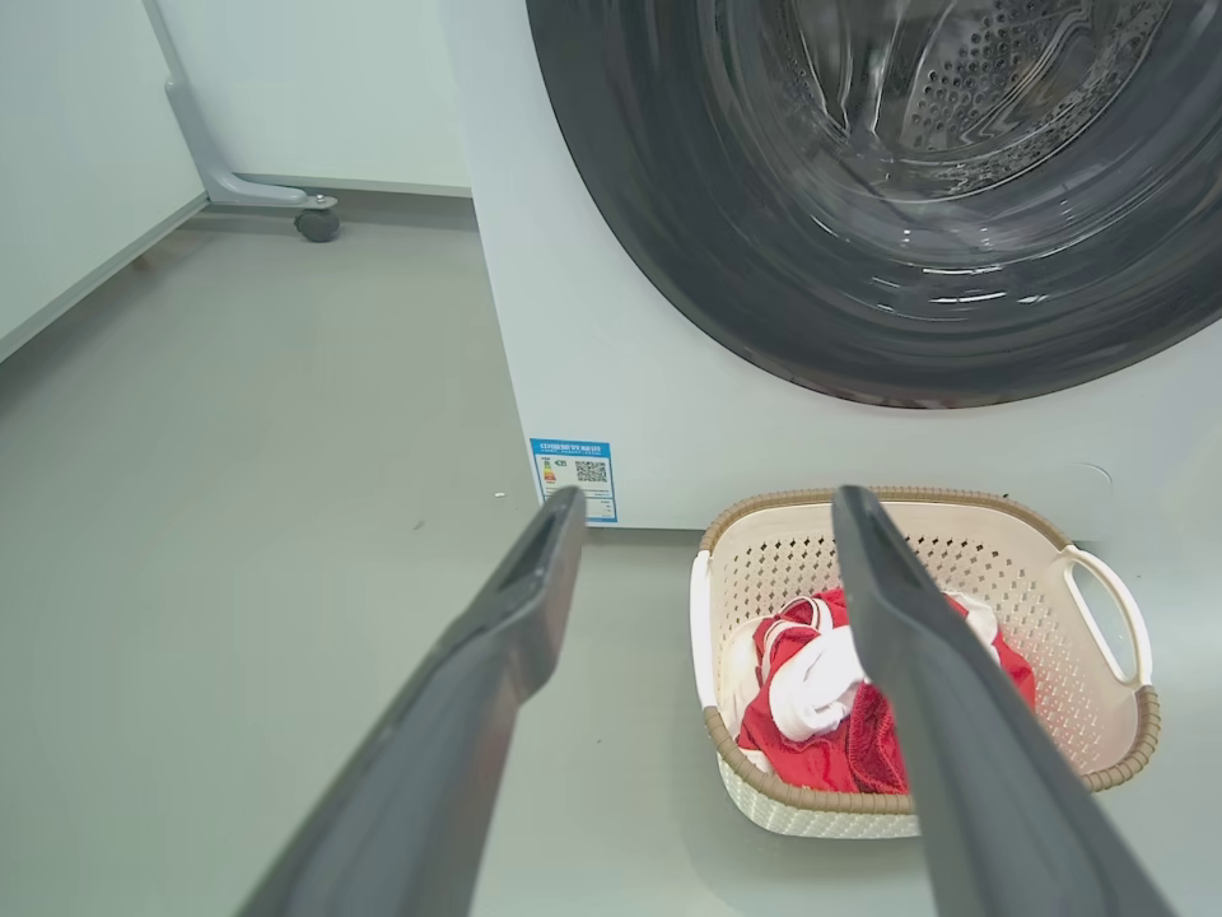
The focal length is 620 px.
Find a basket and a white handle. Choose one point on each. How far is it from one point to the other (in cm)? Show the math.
Basket: at (994, 555), depth ≈ 52.4 cm
White handle: at (1074, 552), depth ≈ 46.9 cm
Gap across the image ≈ 3.8 cm
Depth gap = 52.4 - 46.9 = 5.5 cm
Total distance = sqrt(gap across the image^2 + depth gap^2) = sqrt(3.8^2 + 5.5^2) = 6.7 cm
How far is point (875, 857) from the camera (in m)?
0.459
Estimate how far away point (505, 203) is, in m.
0.413
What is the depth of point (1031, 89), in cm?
39.2
